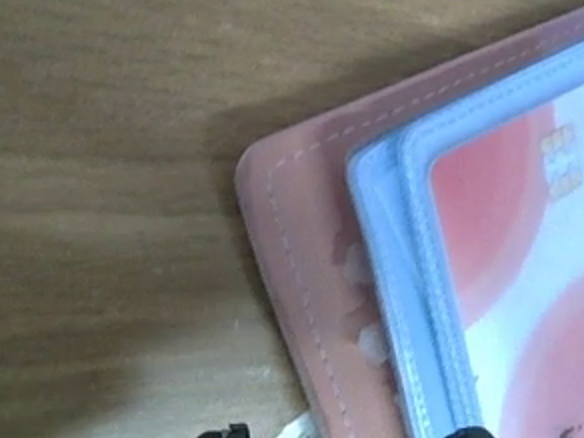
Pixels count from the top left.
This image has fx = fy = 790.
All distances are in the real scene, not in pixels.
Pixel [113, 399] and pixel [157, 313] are 1.3 cm apart.
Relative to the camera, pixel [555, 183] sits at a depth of 12.4 cm.
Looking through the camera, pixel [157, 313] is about 10.8 cm away.
